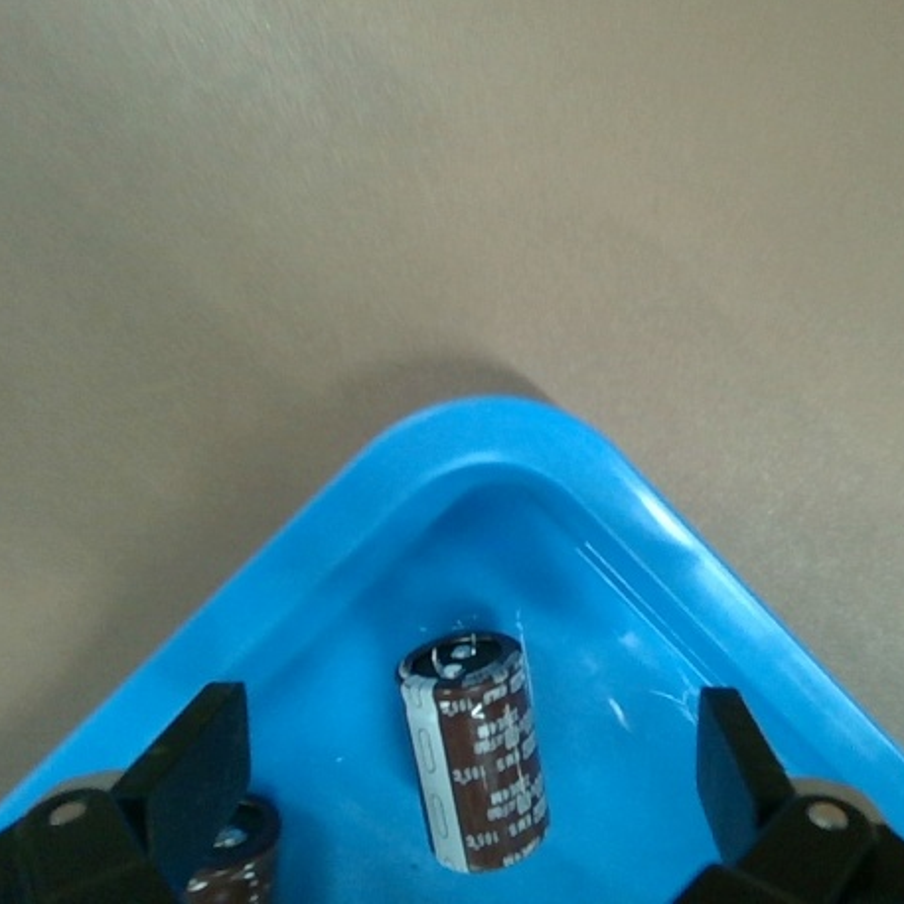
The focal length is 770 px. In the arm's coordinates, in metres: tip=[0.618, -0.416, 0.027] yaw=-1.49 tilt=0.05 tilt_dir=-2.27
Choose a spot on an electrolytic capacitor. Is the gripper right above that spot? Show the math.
Electrolytic capacitor: at (474, 749)
Where the gripper would land: (474, 712)
Error right in the picture: about -0.001 m
Error up in the picture: about -0.009 m
Picture right, in the arm's axes = (cos(yaw), sin(yaw)) = (cos(-1.49), sin(-1.49)) = (0.081, -0.997)
Picture up, in the arm's axes = (-sin(yaw), cos(yaw)) = (0.997, 0.081)
Move = error right * picture right + error up * picture up = -0.001 * (0.081, -0.997) + (-0.009) * (0.997, 0.081) = (-0.009, 0.000) m
Goal = tip + move = (0.618, -0.416) + (-0.009, 0.000) = (0.609, -0.416) m
Distance to move = sqrt((-0.009)^2 + 0.000^2) = 0.009 m
Lined up (within 0.02 m)? 0.009 < 0.02, so yes
